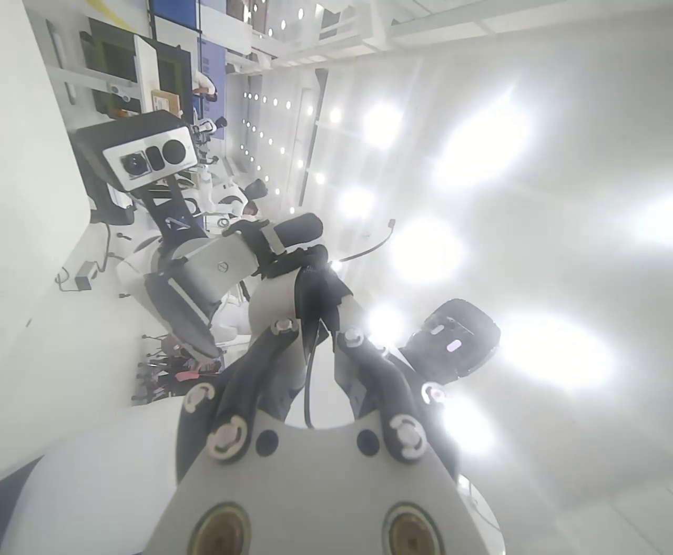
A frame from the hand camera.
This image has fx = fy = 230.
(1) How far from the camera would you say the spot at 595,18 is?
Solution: Roughly 240 centimetres from the viewpoint.
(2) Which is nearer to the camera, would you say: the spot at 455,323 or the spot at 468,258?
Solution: The spot at 455,323 sits closer.
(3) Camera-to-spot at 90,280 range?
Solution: I'd say 190 centimetres.
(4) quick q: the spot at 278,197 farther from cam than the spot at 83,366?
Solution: Yep
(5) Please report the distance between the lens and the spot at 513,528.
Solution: Looks like 298 centimetres.
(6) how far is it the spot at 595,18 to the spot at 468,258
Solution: Looks like 268 centimetres.
